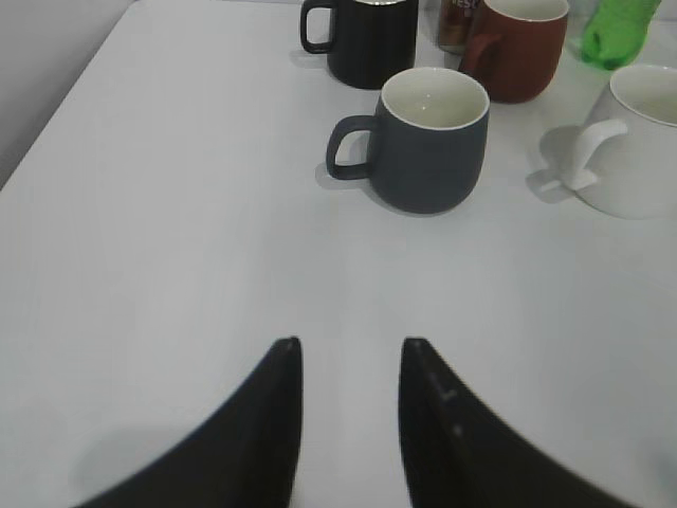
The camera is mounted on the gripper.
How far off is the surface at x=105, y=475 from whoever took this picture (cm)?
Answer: 27
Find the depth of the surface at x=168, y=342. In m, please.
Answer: 0.32
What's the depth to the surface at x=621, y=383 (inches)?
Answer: 12
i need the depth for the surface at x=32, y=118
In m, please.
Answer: 0.52
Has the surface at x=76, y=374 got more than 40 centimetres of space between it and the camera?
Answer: No.
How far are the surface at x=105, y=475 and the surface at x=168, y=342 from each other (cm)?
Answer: 8
